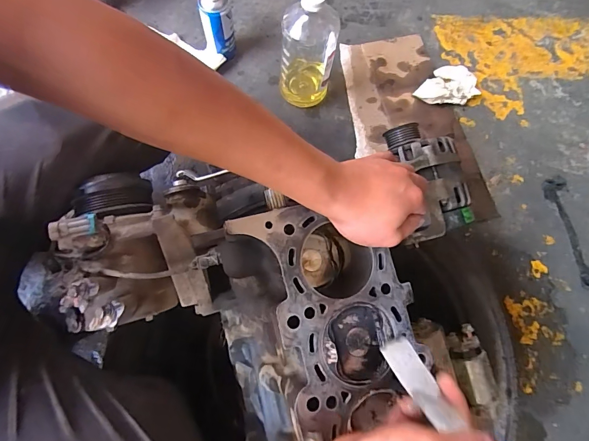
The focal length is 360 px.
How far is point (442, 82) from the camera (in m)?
0.83
